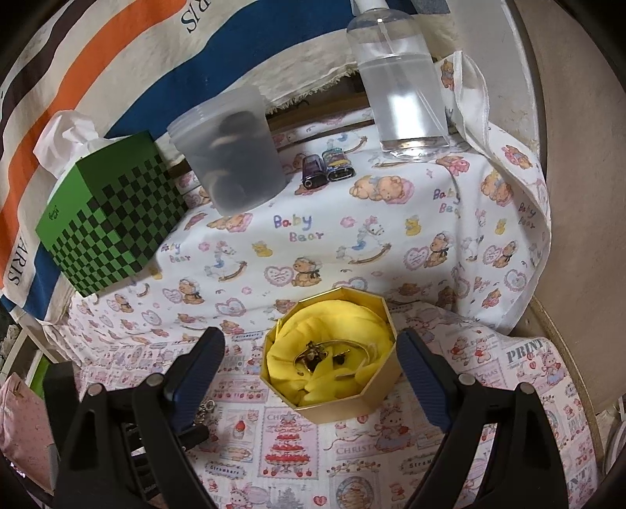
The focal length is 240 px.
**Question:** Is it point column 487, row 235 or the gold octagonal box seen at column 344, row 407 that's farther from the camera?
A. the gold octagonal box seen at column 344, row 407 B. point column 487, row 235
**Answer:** B.

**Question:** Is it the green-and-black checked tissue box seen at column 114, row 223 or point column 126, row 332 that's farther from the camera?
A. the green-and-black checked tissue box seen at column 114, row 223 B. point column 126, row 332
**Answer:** B.

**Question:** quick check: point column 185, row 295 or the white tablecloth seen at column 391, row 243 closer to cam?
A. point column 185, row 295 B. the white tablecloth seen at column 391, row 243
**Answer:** B.

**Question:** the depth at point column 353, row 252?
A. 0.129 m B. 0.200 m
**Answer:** B.

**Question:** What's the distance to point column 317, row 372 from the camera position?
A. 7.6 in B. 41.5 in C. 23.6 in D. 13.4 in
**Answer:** A.

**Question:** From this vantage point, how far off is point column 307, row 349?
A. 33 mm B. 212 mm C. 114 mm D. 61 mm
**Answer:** B.

